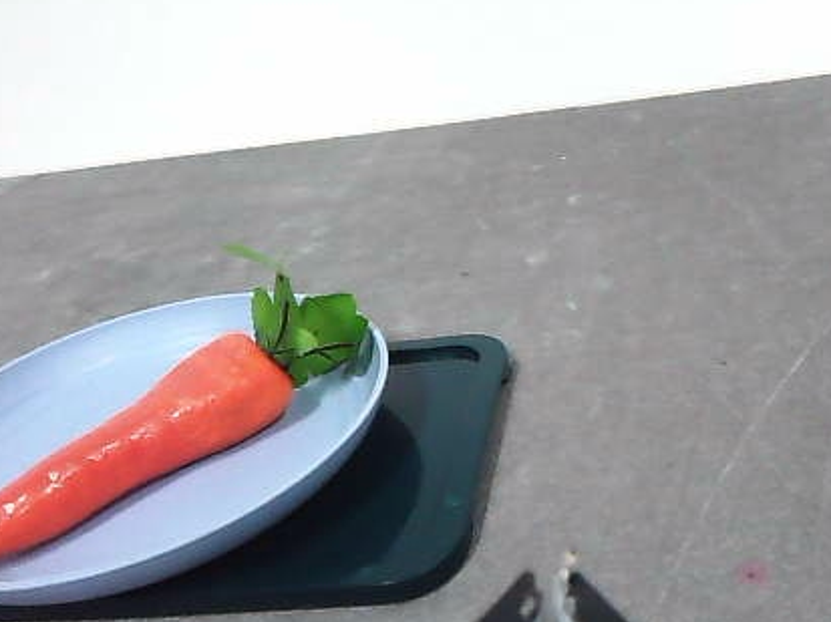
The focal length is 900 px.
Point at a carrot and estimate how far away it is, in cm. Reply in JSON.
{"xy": [226, 391], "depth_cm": 35.0}
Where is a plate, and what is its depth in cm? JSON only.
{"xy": [71, 383], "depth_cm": 41.0}
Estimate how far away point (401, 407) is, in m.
0.38
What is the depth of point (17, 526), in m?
0.32
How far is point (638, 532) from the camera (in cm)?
30.7
